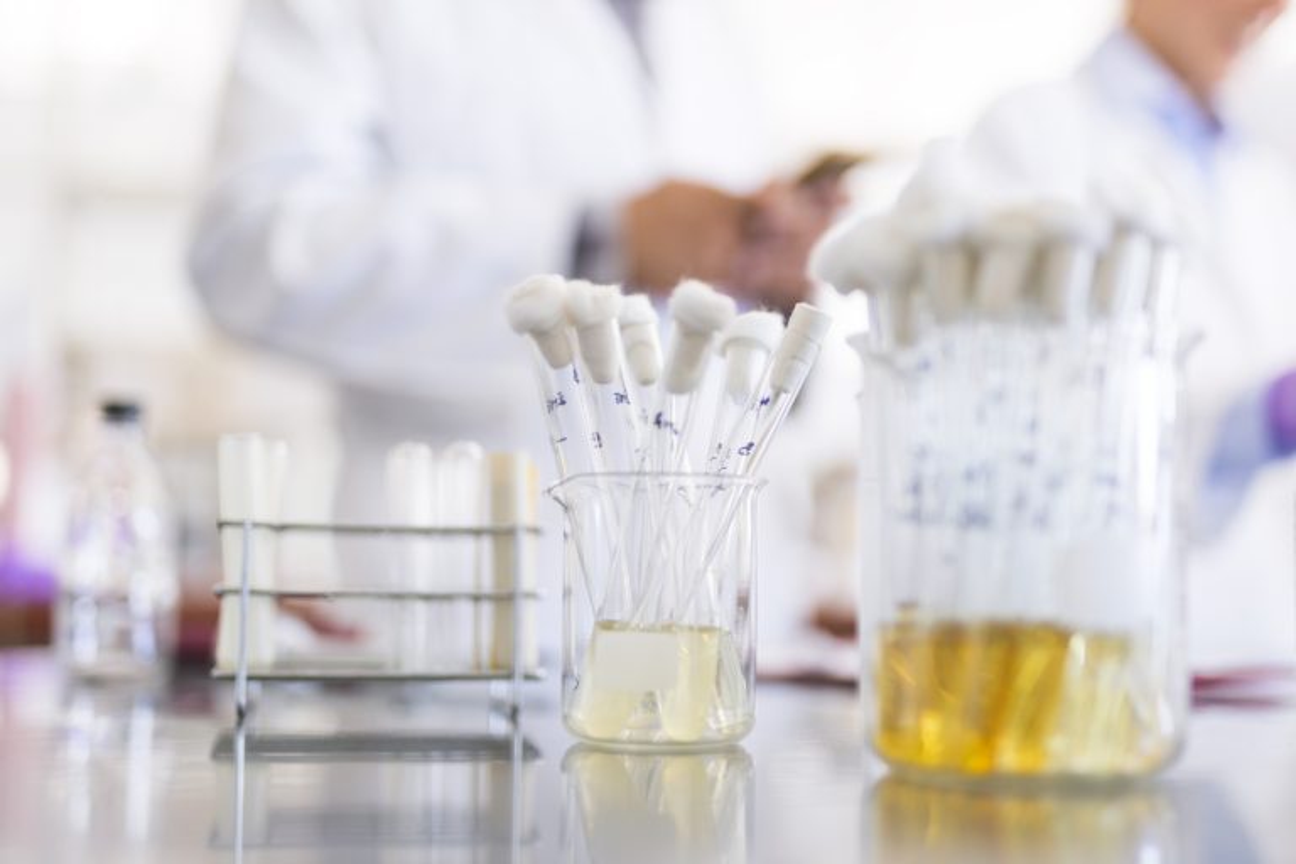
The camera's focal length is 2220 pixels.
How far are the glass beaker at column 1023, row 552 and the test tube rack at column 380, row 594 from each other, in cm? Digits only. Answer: 27.1
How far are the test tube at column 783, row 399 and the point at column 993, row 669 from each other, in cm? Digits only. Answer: 14.1
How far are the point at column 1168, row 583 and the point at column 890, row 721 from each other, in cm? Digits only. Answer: 10.3
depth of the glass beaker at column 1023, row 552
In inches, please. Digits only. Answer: 28.1
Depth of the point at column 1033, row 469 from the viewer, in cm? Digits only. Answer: 71.9
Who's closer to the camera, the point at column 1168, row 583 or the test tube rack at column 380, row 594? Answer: point at column 1168, row 583
